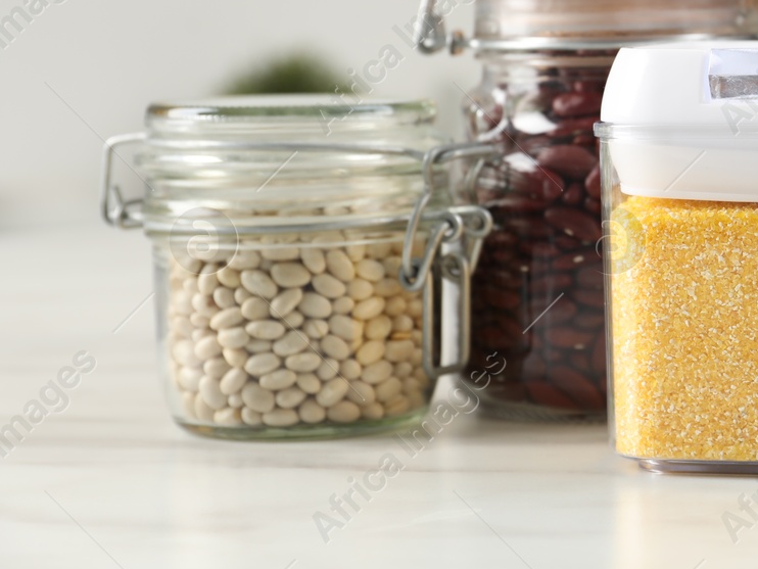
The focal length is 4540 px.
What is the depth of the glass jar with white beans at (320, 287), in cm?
117.7
